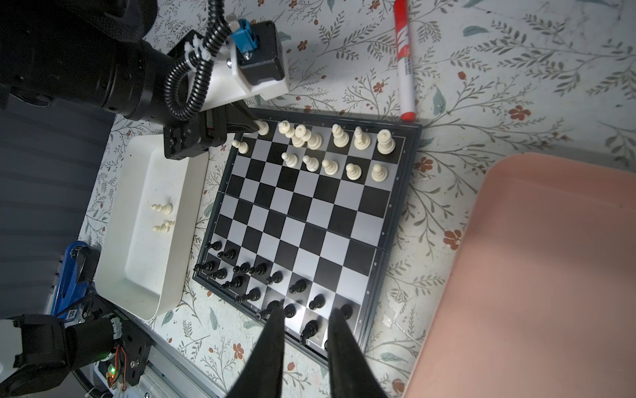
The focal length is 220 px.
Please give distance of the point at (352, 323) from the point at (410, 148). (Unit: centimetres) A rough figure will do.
17 centimeters.
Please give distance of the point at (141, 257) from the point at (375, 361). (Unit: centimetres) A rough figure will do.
42 centimeters.
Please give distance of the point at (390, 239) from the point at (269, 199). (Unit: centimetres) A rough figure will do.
15 centimeters.
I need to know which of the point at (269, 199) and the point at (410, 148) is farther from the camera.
The point at (269, 199).
